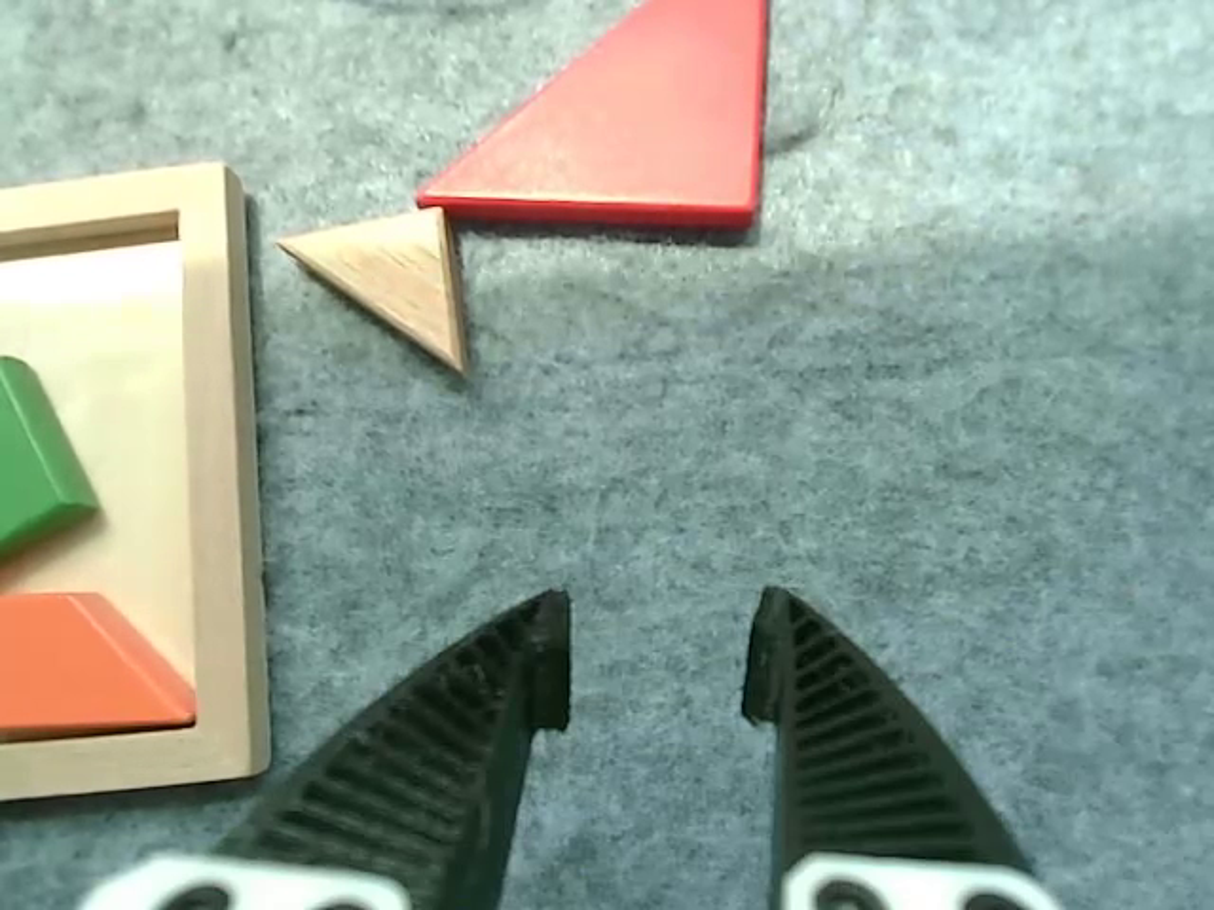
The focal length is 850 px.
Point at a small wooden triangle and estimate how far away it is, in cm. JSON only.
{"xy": [389, 264], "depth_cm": 16.8}
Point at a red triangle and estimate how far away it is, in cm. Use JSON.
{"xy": [642, 133], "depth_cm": 17.1}
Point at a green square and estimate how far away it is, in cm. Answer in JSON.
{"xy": [48, 493], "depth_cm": 16.3}
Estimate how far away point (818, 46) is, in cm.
18.2
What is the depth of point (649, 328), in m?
0.174
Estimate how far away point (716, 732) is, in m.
0.161
